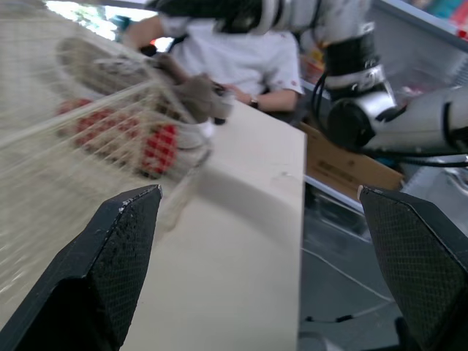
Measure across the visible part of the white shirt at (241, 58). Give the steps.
Physical size ≈ 46.2 cm
Edges: (174, 48), (298, 67)
Size in pixels = √((298 − 174)² + (67 − 48)²) = 125 px
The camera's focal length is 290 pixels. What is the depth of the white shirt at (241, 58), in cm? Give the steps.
Depth = focal length × physical size / size in pixels = 290 × 46.2 / 125 = 107.2 cm
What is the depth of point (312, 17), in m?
0.323
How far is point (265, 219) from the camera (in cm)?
39.5
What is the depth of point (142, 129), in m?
0.335
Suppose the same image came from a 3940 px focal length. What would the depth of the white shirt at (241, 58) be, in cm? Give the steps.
Depth = focal length × physical size / size in pixels = 3940 × 46.2 / 125 = 1456.2 cm
